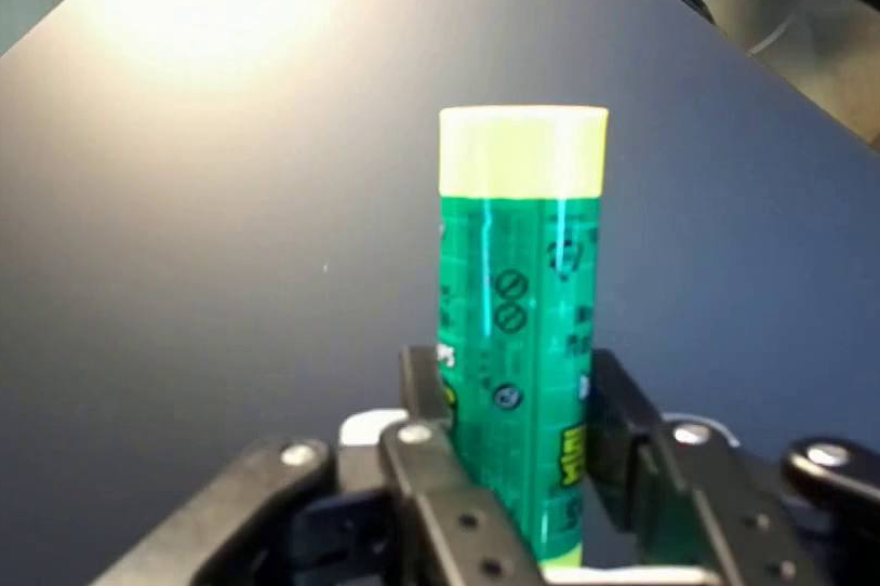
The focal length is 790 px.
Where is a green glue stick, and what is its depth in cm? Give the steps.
Location: (522, 335)
Endpoints: (438, 334), (592, 337)
Apparent size = √((592 − 438)² + (337 − 334)²) = 154 px
True size ≈ 2.9 cm
Distance = focal length × true size ÷ apparent size = 790 × 2.9 ÷ 154 = 14.9 cm
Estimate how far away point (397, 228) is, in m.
0.39
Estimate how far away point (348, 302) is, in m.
0.38
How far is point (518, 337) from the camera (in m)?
0.14
